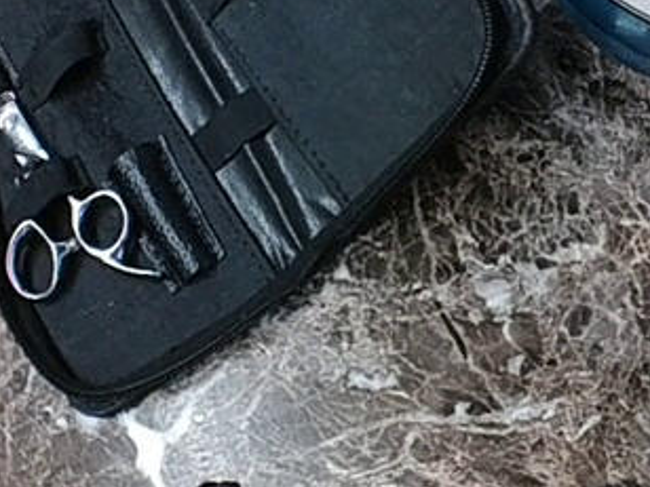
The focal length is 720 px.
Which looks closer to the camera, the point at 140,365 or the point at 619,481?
the point at 619,481

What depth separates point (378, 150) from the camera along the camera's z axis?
0.738 ft

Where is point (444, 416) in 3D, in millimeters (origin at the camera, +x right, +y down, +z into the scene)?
(37, 56, 226)

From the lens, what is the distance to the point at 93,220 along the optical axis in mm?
263

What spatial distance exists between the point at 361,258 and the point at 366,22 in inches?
3.08

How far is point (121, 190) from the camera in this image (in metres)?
0.259

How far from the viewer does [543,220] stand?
0.231 m

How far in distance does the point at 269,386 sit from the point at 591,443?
0.107 meters

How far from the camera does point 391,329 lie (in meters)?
0.236

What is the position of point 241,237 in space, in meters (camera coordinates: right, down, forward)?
(-0.029, -0.002, 0.248)

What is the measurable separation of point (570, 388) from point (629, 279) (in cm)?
4.1

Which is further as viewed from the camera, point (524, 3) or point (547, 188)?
point (547, 188)

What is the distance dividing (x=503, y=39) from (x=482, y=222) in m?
0.066

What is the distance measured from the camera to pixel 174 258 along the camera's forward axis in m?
0.249

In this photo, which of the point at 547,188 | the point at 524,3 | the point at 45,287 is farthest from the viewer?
the point at 45,287

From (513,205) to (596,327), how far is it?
49mm

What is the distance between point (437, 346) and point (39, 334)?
14.4 centimetres

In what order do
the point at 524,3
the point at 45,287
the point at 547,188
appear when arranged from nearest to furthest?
1. the point at 524,3
2. the point at 547,188
3. the point at 45,287

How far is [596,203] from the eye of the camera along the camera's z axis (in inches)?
8.98

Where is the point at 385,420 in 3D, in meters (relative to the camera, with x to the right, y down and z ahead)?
(0.019, 0.058, 0.230)

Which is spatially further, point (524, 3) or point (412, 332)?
point (412, 332)

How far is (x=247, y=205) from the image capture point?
24.9 cm

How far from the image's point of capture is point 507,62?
0.642ft
